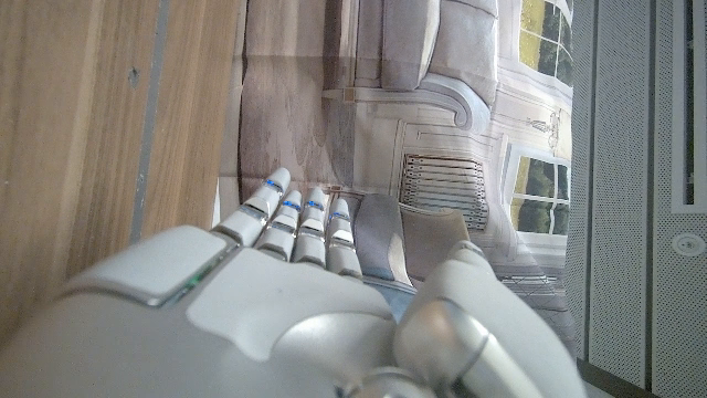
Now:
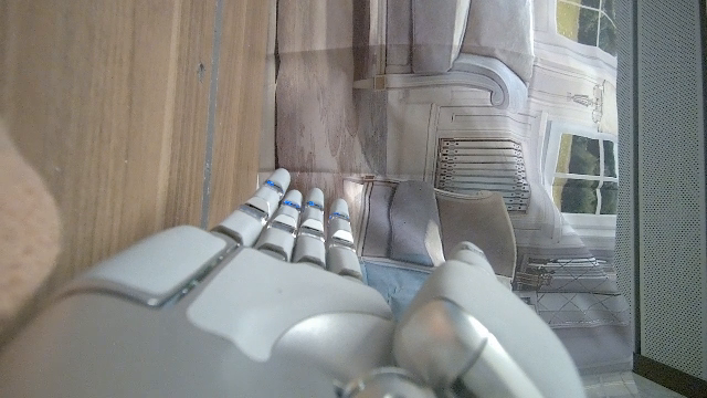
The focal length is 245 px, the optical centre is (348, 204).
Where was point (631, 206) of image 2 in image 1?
[585, 224]
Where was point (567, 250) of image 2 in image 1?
[521, 268]
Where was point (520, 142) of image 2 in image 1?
[482, 162]
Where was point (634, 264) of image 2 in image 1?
[586, 278]
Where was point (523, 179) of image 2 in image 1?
[482, 199]
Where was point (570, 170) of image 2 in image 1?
[527, 192]
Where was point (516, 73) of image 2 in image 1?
[480, 96]
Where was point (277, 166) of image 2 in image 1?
[240, 172]
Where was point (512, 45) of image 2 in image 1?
[477, 69]
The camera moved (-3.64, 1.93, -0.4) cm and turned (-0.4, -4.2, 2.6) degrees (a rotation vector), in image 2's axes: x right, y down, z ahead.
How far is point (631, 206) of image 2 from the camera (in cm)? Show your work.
Match in image 1: (585, 224)
Lens distortion: small
Corrected for the turn = (585, 224) rotated by (0.4, 4.2, -2.6) degrees = (623, 212)
Disparity in x = 623 − 631 = -8 px, too small to triangulate
Estimated depth ≈ 108.0 cm
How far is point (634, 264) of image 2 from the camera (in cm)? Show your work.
Match in image 1: (586, 278)
Lens distortion: small
Corrected for the turn = (586, 278) rotated by (0.4, 4.2, -2.6) degrees = (627, 270)
Disparity in x = 627 − 634 = -7 px, too small to triangulate
Estimated depth ≈ 107.7 cm
